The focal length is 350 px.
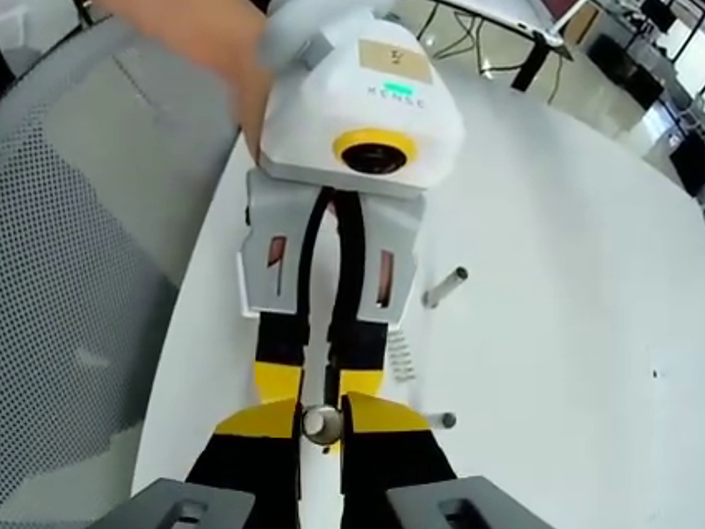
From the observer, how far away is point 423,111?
0.096 m

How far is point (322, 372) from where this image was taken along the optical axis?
254mm

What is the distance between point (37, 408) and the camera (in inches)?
5.62

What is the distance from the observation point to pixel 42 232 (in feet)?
0.494

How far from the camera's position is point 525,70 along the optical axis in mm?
597

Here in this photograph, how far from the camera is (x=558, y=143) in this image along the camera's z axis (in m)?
0.492

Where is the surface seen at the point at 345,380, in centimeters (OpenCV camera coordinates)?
(-0.2, 5.2, 15.1)

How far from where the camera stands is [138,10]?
149 millimetres

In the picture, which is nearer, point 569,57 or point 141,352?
point 141,352

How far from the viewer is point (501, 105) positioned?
49.4 centimetres

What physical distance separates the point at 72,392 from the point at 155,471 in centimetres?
8.1

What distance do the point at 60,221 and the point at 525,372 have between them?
0.392m

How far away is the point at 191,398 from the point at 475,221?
31.5 cm

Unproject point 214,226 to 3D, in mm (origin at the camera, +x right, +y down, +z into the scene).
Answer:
(-117, -32, 283)

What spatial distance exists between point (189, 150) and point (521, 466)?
0.414m

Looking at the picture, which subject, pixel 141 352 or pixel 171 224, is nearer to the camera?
pixel 141 352

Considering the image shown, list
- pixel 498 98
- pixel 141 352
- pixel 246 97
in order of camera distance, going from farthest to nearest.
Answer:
1. pixel 498 98
2. pixel 141 352
3. pixel 246 97

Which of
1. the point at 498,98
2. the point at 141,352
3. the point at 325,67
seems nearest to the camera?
the point at 325,67

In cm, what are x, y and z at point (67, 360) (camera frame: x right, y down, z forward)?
(-18.7, 6.9, 17.1)

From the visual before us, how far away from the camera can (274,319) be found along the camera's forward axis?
0.144m

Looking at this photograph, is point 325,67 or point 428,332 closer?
point 325,67

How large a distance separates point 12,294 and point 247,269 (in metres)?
0.152
